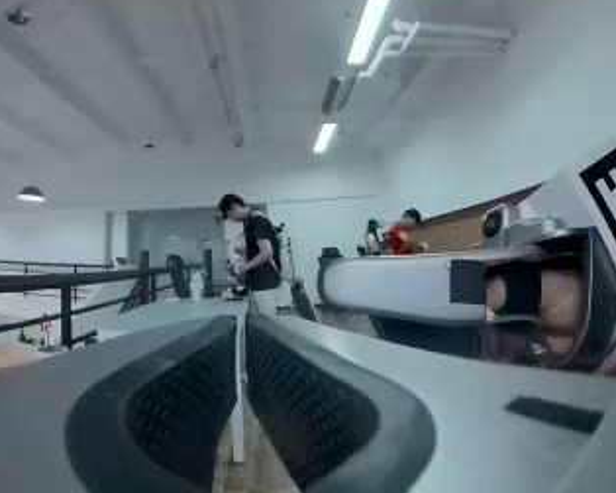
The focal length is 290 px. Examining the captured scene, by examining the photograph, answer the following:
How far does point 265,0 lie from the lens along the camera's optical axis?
236.0 centimetres

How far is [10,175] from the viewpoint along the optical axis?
4.843 metres

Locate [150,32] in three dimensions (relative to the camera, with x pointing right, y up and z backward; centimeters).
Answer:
(-182.1, 249.2, -254.6)

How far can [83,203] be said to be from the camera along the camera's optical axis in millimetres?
5431

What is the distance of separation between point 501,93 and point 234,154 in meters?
5.064

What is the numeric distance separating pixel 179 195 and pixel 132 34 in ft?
12.437

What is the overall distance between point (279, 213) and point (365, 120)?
2.590 meters

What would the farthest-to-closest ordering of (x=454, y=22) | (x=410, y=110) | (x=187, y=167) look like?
(x=187, y=167) → (x=410, y=110) → (x=454, y=22)

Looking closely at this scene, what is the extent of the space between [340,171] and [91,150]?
19.183 feet

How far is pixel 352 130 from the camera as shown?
552.8 centimetres

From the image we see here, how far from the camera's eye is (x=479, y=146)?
3546 millimetres

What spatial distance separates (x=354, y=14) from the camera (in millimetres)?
2707

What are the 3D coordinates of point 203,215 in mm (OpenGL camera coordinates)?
(-2359, 654, -6419)

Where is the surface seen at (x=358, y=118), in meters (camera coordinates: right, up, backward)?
(0.969, 2.239, -5.039)

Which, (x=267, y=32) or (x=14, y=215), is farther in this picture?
(x=14, y=215)

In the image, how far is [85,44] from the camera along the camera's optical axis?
2417 mm

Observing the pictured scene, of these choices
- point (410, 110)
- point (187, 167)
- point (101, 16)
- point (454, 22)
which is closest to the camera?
point (101, 16)

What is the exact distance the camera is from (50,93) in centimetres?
313.7

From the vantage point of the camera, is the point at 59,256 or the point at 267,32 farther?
the point at 59,256

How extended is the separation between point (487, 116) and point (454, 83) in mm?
804

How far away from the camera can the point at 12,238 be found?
16.385 ft

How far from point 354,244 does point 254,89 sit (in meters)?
3.854

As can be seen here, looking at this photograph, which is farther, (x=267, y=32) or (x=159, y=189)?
(x=159, y=189)
